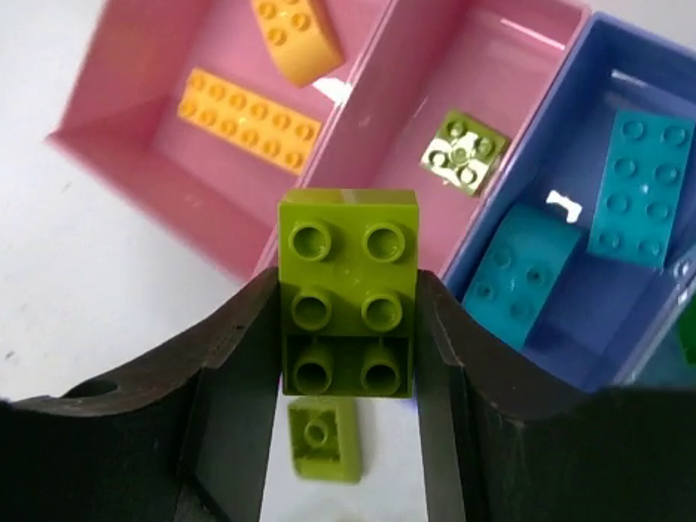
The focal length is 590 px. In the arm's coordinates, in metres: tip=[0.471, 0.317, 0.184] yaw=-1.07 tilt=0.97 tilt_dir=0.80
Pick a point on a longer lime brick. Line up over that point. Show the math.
Longer lime brick: at (347, 241)
Where the gripper would land: (348, 283)
Gap right in the picture ≈ 0.007 m
Gap up in the picture ≈ 0.011 m
Picture right, in the arm's axes = (cos(yaw), sin(yaw)) = (cos(-1.07), sin(-1.07)) = (0.480, -0.877)
Picture up, in the arm's axes = (-sin(yaw), cos(yaw)) = (0.877, 0.480)
Move = gap right · picture right + gap up · picture up = 0.007 · (0.480, -0.877) + 0.011 · (0.877, 0.480) = (0.013, -0.001) m
Target = tip + move = (0.471, 0.317) + (0.013, -0.001) = (0.484, 0.316) m
Distance to move = √(0.013² + (-0.001)²) = 0.013 m
Lined up already (within 0.02 m)? 0.013 < 0.02, so yes
